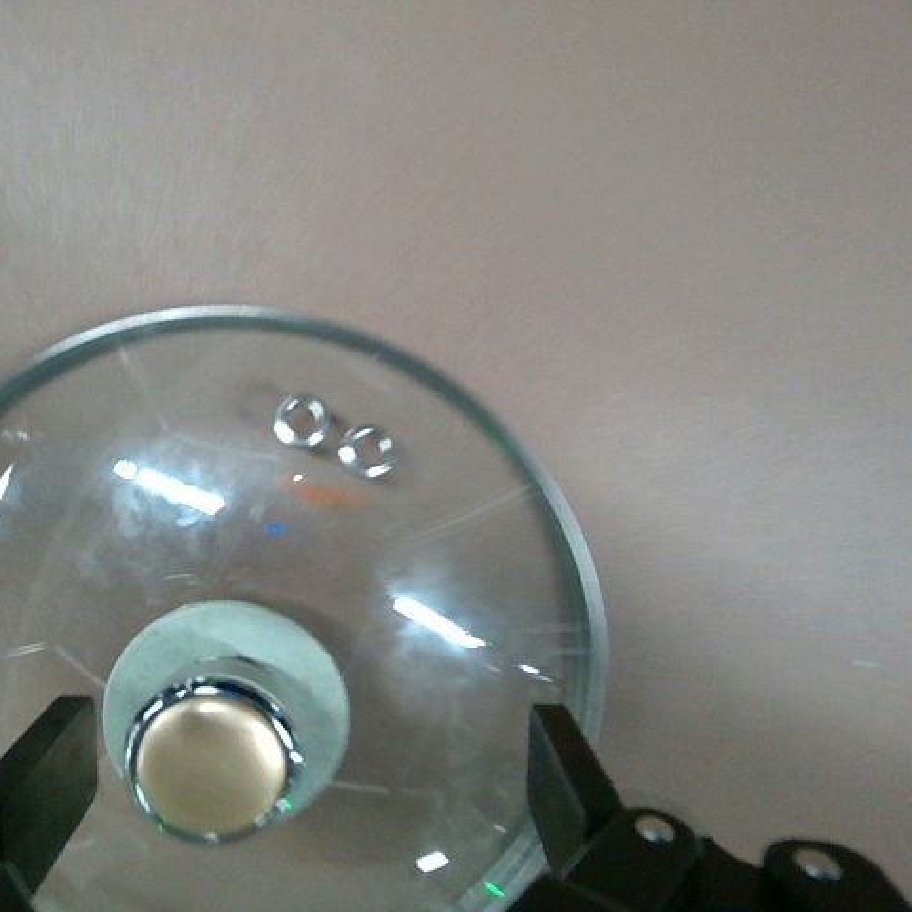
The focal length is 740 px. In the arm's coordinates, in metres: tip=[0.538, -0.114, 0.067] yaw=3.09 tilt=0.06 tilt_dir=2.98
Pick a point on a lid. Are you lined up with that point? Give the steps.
Lid: pixel (230, 618)
Going straight down, the gripper lands at: (314, 663)
Gap right in the image ≈ -0.024 m
Gap up in the image ≈ 0.015 m
Image right, in the arm's axes = (cos(yaw), sin(yaw)) = (cos(3.09), sin(3.09)) = (-0.999, 0.052)
Image up, in the arm's axes = (-sin(yaw), cos(yaw)) = (-0.052, -0.999)
Move = gap right × image right + gap up × image up = -0.024 × (-0.999, 0.052) + 0.015 × (-0.052, -0.999) = (0.023, -0.016) m
New position = tip + move = (0.538, -0.114) + (0.023, -0.016) = (0.561, -0.130) m
Length of the move = √(0.023² + (-0.016)²) = 0.028 m
Lined up (within 0.02 m)? 0.028 ≥ 0.02, so no
